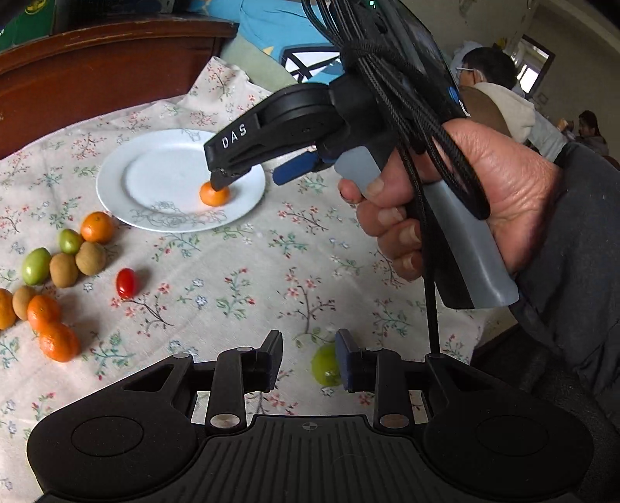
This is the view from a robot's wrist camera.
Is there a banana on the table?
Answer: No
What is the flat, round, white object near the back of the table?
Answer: It is a plate.
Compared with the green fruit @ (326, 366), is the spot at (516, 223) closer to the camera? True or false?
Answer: True.
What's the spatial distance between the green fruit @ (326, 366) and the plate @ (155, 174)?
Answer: About 282 mm.
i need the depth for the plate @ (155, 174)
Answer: About 295 mm.
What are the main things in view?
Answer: Fruits, a plate, a floral tablecloth, a hand-held gripper device, a hand and people in the background
